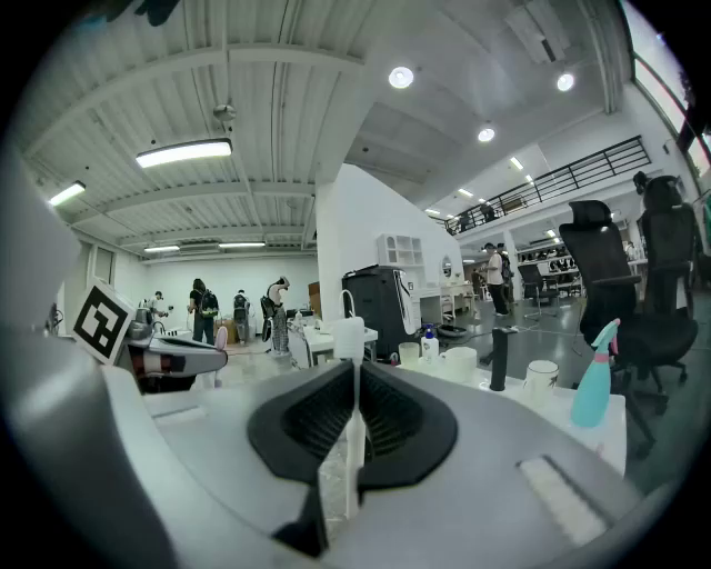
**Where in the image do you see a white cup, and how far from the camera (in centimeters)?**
(458, 360), 43 centimeters

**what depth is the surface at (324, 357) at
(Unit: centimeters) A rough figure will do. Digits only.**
105

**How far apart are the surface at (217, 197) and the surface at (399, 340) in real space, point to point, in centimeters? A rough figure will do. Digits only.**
354

